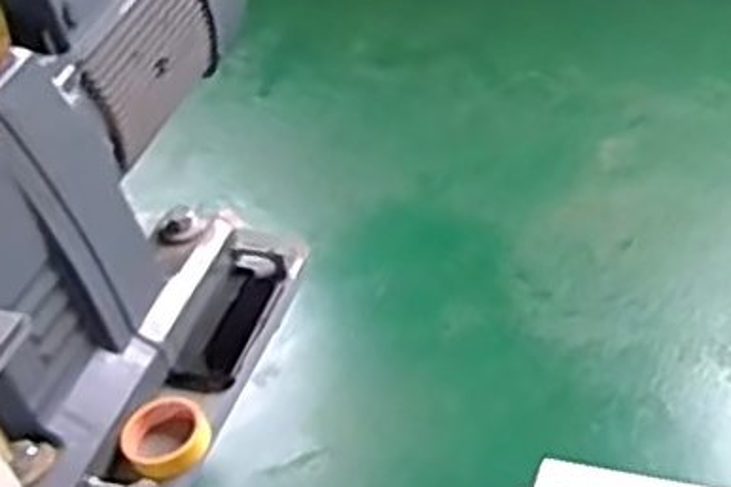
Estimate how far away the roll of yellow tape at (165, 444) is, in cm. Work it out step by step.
Edge pixels: (119, 438), (213, 438)
True span ≈ 10.3 cm
Span in the image = 213 − 119 = 94 px
Focal length ≈ 1190 px
Depth = focal length × true span / span in the image = 1190 × 10.3 / 94 = 130.4 cm
